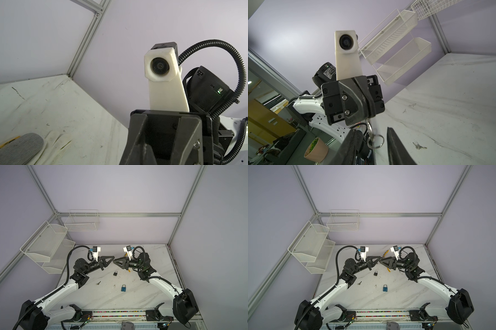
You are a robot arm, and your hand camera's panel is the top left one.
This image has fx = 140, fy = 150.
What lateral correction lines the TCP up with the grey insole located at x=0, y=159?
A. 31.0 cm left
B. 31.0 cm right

A. 31.0 cm left

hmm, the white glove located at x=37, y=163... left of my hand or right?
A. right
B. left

B. left

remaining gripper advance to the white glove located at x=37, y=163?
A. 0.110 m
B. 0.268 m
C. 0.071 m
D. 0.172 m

D. 0.172 m

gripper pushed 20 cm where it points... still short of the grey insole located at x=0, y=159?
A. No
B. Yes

A. No

